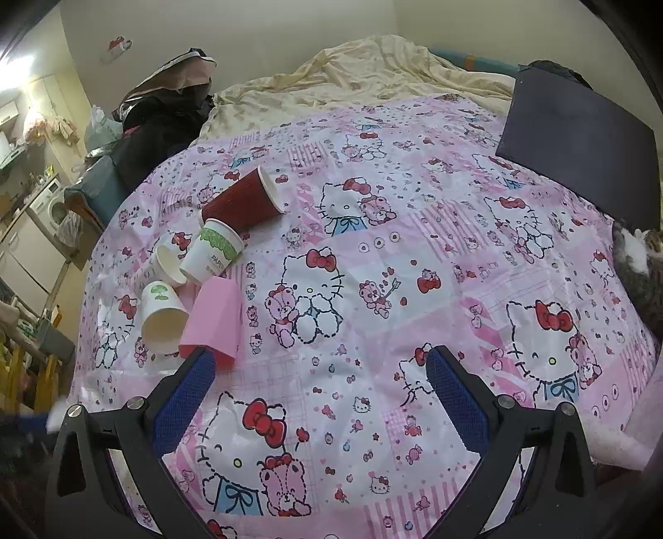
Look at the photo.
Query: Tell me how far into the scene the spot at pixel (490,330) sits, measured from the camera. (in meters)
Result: The spot at pixel (490,330) sits about 0.218 m away.
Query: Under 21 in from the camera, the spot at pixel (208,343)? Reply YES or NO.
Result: YES.
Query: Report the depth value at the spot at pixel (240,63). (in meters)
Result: It's about 1.073 m away.
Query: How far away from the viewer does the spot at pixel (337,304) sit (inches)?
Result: Roughly 11.4 in from the viewpoint.
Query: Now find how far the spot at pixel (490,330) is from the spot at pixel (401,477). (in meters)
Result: About 0.168 m, straight-line.
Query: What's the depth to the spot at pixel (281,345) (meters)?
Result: It's roughly 0.268 m from the lens.
